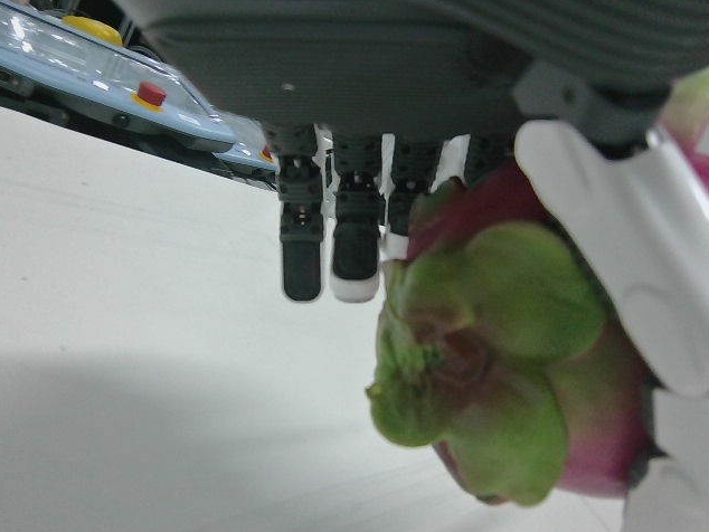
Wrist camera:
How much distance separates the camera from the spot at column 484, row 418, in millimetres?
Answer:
98
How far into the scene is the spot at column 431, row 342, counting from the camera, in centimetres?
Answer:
10.5
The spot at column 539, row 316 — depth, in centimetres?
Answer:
9.4
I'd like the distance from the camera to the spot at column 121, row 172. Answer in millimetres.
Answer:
437
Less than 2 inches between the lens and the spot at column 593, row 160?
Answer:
No.
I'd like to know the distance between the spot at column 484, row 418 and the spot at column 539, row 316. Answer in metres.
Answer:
0.022
